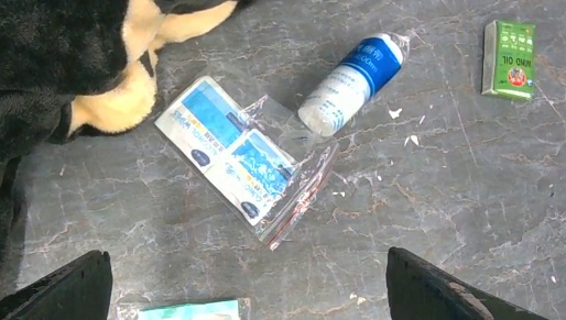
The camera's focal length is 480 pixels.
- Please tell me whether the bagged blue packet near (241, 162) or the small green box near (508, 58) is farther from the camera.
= small green box
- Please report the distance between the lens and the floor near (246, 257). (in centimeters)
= 33.0
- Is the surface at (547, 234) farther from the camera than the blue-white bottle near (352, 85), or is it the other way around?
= surface at (547, 234)
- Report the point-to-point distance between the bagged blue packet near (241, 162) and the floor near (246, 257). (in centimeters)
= 6.7
